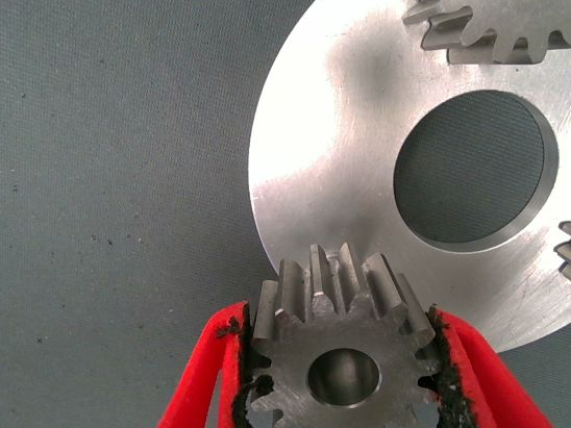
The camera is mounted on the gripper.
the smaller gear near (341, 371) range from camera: 0.09 m
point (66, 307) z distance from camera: 0.15 m
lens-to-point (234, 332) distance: 0.08 m
